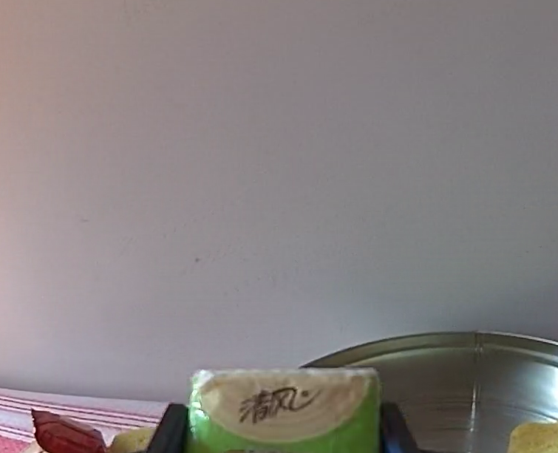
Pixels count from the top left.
* **3D dist pixel <378, 235> to pixel <230, 77>:** 16.4 centimetres
* **depth of pixel <230, 77>:** 33.9 centimetres
* **sensor-to-pixel <235, 125> distance:** 34.7 centimetres
* **pixel <113, 153>/pixel <528, 326> farther from lens:** Pixel <113, 153>
